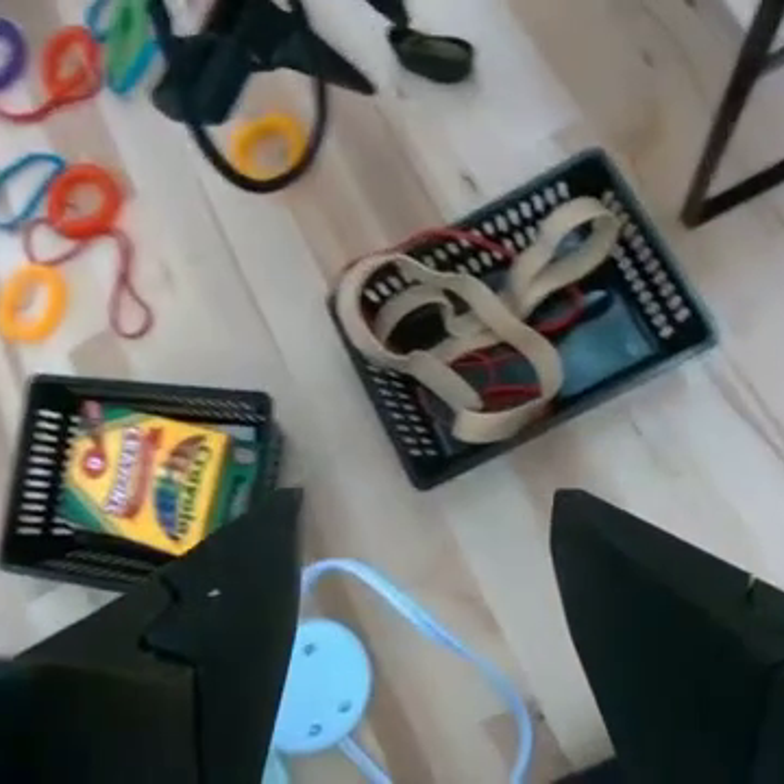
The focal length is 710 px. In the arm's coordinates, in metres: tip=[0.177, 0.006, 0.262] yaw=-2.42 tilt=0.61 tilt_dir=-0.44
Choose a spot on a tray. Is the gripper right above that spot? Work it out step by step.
Tray: at (645, 284)
Spot straight below the gripper: (523, 528)
Error right in the picture ~ 0.066 m
Error up in the picture ~ 0.119 m
Picture right, in the arm's axes = (cos(yaw), sin(yaw)) = (cos(-2.42), sin(-2.42)) = (-0.751, -0.661)
Picture up, in the arm's axes = (-sin(yaw), cos(yaw)) = (0.661, -0.751)
Move = error right * picture right + error up * picture up = 0.066 * (-0.751, -0.661) + 0.119 * (0.661, -0.751) = (0.029, -0.133) m
Goal = tip + move = (0.177, 0.006) + (0.029, -0.133) = (0.206, -0.127) m
Distance to move = sqrt(0.029**2 + (-0.133)**2) = 0.136 m
Lined up (within 0.02 m)? 0.136 >= 0.02, so no
